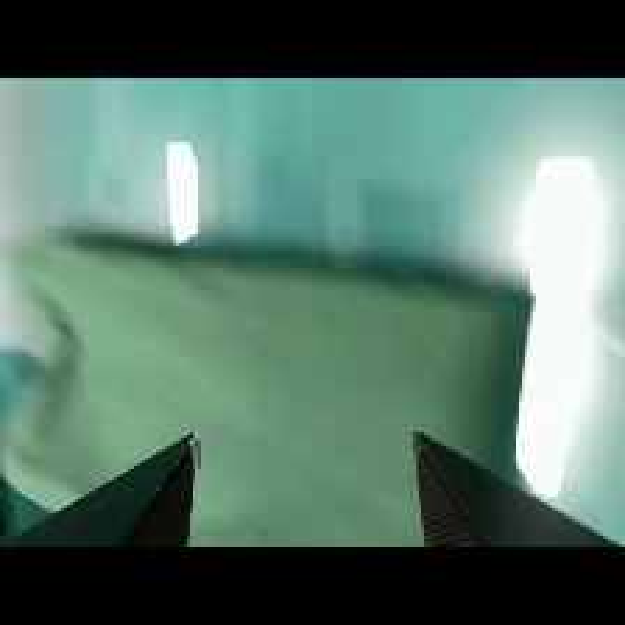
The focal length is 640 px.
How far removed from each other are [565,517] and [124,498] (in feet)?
0.320

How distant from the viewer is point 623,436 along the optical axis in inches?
9.18

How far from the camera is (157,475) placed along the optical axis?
164mm

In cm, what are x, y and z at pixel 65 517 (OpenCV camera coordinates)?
(-4.5, 3.7, 14.1)

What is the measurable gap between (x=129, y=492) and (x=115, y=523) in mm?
15

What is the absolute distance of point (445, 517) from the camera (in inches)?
6.50

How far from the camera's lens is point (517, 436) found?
10.30 inches

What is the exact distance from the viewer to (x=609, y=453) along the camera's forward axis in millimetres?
237

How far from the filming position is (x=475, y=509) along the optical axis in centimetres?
14.4

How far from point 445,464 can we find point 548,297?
0.105 metres

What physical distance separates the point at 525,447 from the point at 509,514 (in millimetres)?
133

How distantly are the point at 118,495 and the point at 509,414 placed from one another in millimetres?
172

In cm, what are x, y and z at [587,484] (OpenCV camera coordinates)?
(12.1, 5.2, 24.5)

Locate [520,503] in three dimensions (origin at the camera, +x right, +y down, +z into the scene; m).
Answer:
(0.055, 0.035, 0.143)

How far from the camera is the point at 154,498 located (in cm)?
15.7

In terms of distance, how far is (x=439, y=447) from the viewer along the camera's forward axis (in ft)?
0.589

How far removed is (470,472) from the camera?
161mm
